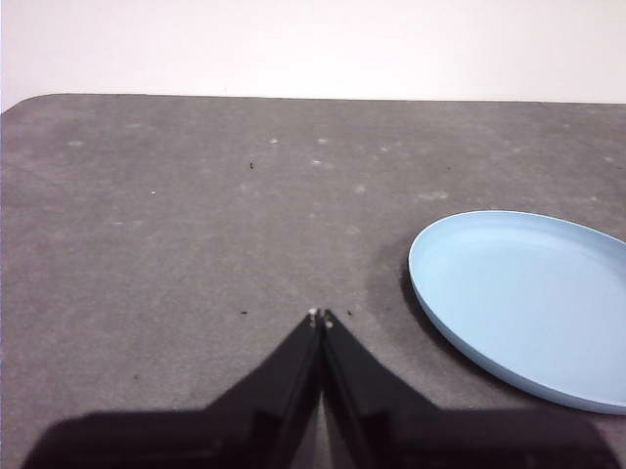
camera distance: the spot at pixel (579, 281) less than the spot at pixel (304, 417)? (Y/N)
N
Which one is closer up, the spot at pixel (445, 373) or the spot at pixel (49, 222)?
the spot at pixel (445, 373)
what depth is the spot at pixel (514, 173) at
54.0 cm
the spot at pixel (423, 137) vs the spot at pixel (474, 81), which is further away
the spot at pixel (474, 81)
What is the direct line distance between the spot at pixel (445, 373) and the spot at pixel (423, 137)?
43.1 cm
